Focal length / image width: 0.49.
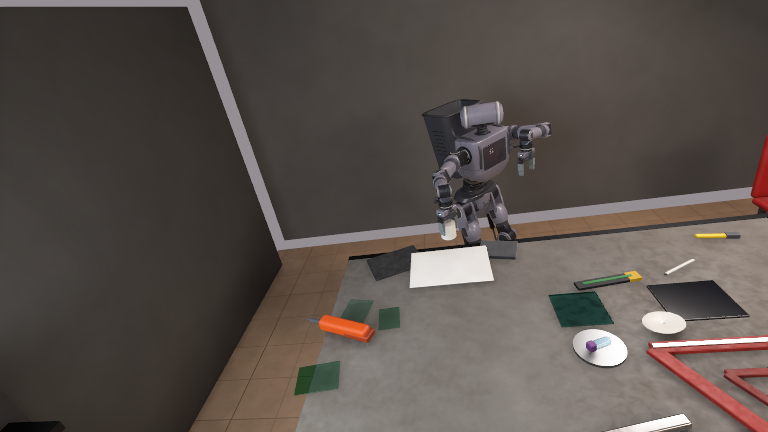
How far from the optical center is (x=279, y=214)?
13.987ft

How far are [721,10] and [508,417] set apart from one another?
3.572 metres

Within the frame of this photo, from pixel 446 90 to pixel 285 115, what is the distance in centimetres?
153.1

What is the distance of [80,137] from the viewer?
1.921 metres

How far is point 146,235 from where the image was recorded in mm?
2258

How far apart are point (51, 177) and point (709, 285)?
290.3 cm

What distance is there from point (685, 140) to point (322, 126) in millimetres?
3301

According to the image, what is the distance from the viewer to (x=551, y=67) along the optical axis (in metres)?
3.308

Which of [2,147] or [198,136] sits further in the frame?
[198,136]

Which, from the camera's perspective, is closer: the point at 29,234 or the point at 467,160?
the point at 29,234

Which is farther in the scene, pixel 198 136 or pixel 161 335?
pixel 198 136

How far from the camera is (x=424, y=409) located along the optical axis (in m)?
1.385

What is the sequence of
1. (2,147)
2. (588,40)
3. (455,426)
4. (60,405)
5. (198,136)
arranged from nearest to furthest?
(455,426)
(2,147)
(60,405)
(198,136)
(588,40)

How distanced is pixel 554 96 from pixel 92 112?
10.986 feet

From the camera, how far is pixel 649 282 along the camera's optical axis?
67.96 inches

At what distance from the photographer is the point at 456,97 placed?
3500 mm

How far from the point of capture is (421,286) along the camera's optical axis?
6.488 feet

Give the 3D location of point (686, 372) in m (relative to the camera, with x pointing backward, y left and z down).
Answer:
(-1.306, -1.014, 0.524)

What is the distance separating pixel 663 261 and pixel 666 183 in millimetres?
2355

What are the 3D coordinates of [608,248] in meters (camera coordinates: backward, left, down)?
(-1.989, -1.146, 0.166)

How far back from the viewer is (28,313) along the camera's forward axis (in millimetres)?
1598

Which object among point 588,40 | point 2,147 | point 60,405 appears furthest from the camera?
point 588,40

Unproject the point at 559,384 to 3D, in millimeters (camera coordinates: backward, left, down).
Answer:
(-1373, -618, 594)
